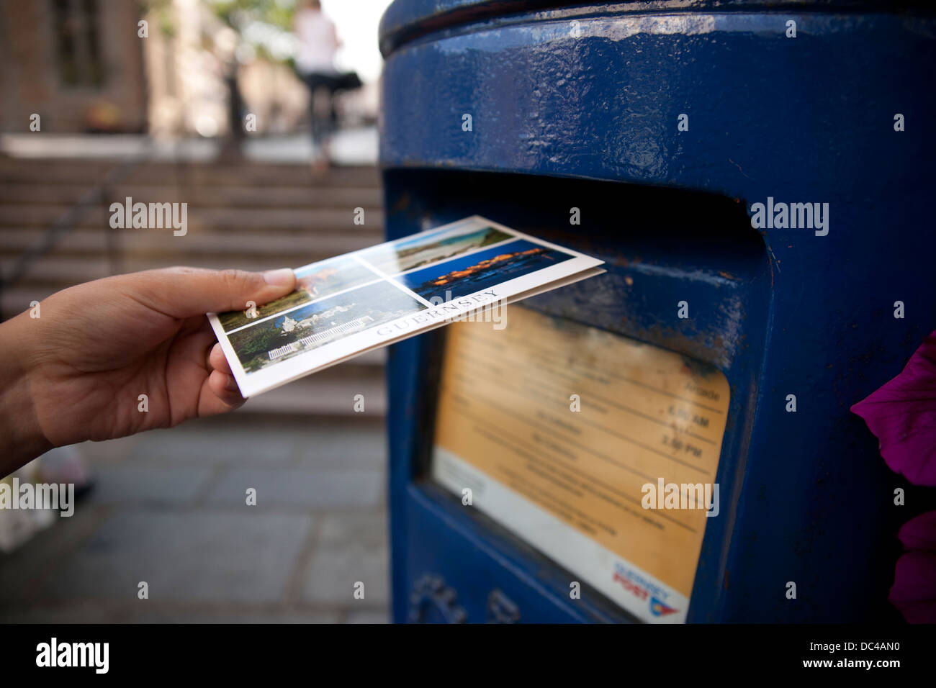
How long is the postcard at (390,296) physically? [centimetres] Round it. Reply in plain English.
End to end, the postcard at (390,296) spans about 16 cm.

What's the camera's distance to the postcard at (390,296)? [centimetres] Round it. Reply in plain English.
The postcard at (390,296) lies at roughly 31 cm from the camera.

